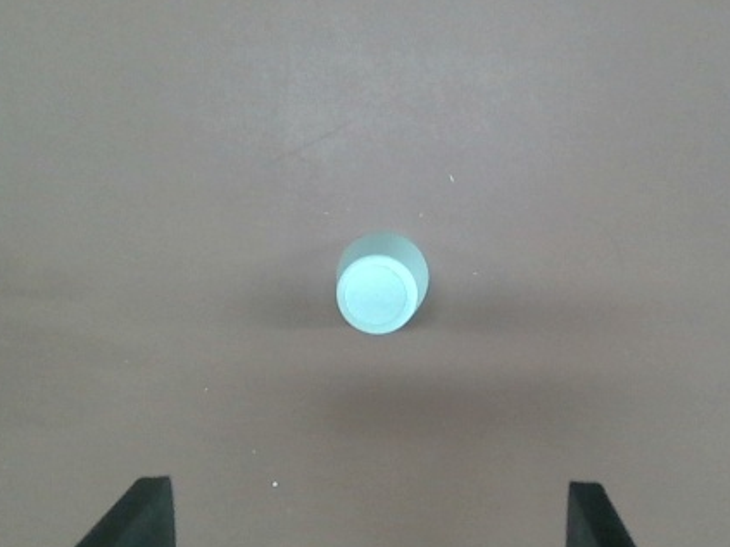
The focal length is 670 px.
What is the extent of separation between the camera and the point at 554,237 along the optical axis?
535mm

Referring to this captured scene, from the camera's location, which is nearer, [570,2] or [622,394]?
[570,2]

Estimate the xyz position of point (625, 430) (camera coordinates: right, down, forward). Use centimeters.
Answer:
(22.2, 13.4, 55.4)

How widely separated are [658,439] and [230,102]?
1.485 ft

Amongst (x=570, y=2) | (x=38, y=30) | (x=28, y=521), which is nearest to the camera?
(x=570, y=2)

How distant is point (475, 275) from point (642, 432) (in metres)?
0.198

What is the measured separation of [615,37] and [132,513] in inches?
19.78

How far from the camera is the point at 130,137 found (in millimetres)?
549

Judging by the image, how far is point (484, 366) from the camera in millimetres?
555

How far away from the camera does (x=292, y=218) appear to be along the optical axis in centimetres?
54.9

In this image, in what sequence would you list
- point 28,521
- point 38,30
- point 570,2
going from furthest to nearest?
point 28,521 → point 38,30 → point 570,2

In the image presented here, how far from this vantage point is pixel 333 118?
53.5cm

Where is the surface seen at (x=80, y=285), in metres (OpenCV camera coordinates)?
(-0.233, 0.010, 0.571)

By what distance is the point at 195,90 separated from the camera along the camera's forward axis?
0.540 meters

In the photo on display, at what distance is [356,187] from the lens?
0.542m

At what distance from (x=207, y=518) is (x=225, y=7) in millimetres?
426

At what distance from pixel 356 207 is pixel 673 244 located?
262 mm

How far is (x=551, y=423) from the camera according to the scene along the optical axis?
558 millimetres

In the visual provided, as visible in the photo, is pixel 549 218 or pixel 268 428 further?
pixel 268 428

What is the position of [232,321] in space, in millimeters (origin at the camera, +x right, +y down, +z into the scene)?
(-109, 40, 566)

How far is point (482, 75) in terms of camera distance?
520 millimetres

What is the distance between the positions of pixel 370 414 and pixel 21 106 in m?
0.377

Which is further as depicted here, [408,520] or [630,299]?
[408,520]
